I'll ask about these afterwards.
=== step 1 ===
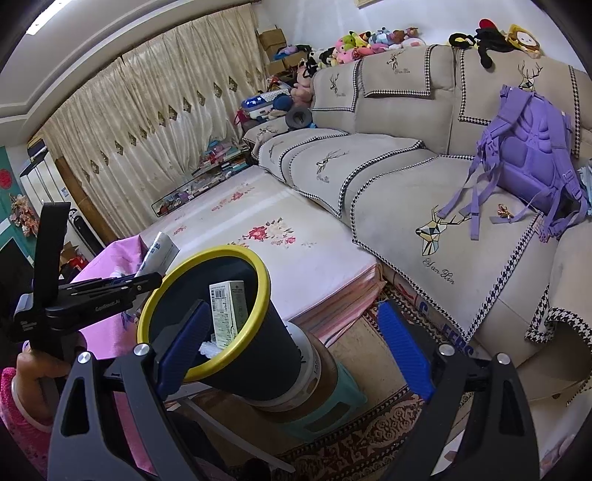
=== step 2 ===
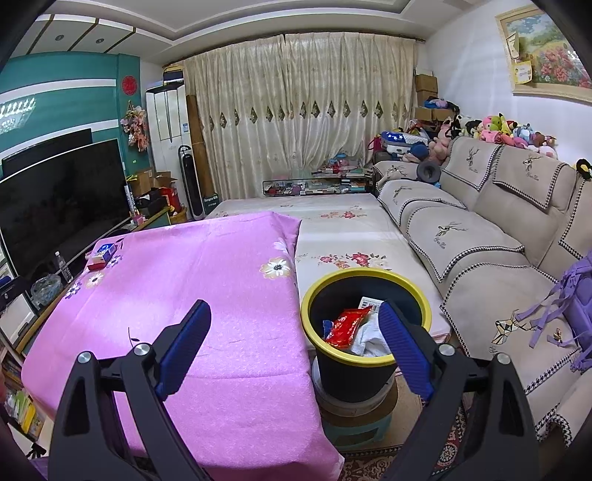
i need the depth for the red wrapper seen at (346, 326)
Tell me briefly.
About 15.8 inches.
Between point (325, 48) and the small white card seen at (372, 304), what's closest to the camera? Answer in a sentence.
The small white card seen at (372, 304) is nearer.
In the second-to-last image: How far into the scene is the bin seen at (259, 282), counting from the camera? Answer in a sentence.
The bin seen at (259, 282) sits about 10.8 inches away.
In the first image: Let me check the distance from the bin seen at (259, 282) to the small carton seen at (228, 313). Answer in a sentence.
It comes to 4.1 inches.
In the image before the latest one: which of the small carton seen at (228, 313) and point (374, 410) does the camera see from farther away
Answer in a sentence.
Point (374, 410) is further.
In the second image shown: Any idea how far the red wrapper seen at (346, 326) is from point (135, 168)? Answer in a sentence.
I get 107.1 inches.
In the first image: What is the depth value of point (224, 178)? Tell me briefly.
Roughly 90.5 inches from the viewpoint.
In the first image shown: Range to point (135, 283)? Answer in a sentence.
That's 7.1 inches.
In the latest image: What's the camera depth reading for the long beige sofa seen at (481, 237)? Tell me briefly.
Close to 32.6 inches.
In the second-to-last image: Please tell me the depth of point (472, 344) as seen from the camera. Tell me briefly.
About 18.7 inches from the camera.
